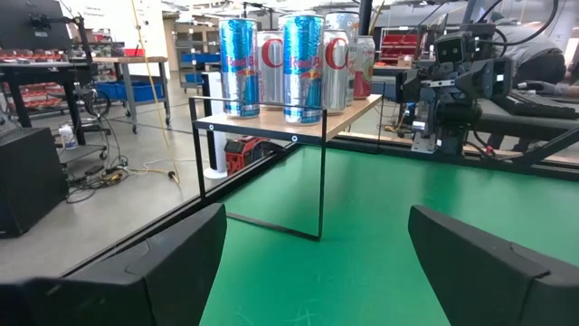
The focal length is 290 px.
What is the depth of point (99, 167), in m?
2.766
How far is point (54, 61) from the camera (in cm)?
264.8
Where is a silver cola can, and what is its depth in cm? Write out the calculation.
Pixel: (335, 72)
Edges: (335, 30), (335, 113)
Size in the image = 113 - 30 = 83 px
Actual size ~ 11.8 cm
Depth = focal length * actual size / size in the image = 290 * 11.8 / 83 = 41.2 cm
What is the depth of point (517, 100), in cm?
90.4
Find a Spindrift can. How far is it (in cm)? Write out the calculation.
Pixel: (366, 48)
Edges: (360, 97), (367, 36)
Size in the image = sqrt((367 - 360)**2 + (97 - 36)**2) = 61 px
Actual size ~ 11.5 cm
Depth = focal length * actual size / size in the image = 290 * 11.5 / 61 = 54.7 cm
